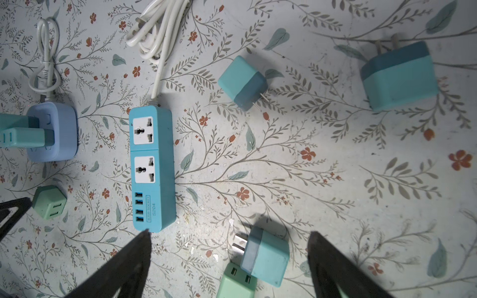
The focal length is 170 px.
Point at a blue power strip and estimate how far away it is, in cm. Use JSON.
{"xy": [151, 142], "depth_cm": 22.3}
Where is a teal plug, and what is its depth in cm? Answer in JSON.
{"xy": [265, 258], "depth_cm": 18.0}
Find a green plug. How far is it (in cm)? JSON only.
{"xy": [48, 203], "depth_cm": 29.7}
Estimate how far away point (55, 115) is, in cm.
28.6
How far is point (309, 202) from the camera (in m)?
0.19
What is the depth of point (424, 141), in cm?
16.1
